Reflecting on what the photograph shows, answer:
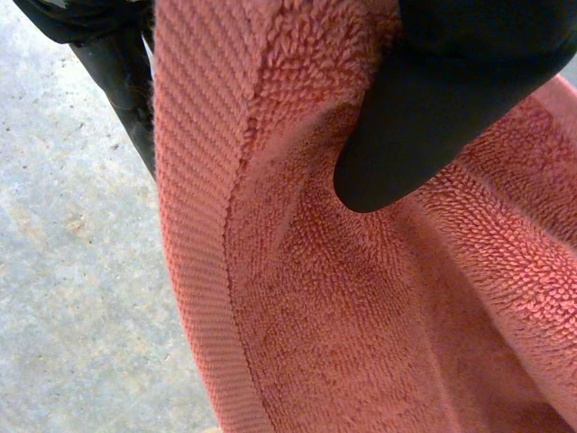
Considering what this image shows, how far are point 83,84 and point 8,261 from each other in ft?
0.977

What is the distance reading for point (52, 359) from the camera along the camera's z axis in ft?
1.728

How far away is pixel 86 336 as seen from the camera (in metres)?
0.544

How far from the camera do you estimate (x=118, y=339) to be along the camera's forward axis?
0.558 m

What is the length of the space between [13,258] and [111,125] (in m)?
0.249

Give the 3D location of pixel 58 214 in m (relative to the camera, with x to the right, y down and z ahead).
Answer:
(-0.359, -0.008, 0.545)

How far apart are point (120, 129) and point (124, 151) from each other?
3.7cm

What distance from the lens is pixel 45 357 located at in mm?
524

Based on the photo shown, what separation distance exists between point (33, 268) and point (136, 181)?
19.8cm

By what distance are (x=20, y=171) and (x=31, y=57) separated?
18.3 cm

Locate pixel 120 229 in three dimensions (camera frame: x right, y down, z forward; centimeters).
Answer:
(-27.5, 1.6, 57.3)

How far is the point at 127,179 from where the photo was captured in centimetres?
58.3

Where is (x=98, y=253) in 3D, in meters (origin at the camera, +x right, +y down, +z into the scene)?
(-0.303, 0.053, 0.559)

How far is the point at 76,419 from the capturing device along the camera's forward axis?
1.739ft

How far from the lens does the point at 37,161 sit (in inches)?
21.29

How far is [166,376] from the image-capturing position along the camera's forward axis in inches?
22.73

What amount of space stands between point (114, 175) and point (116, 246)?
11.7 cm

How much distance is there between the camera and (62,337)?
20.99 inches
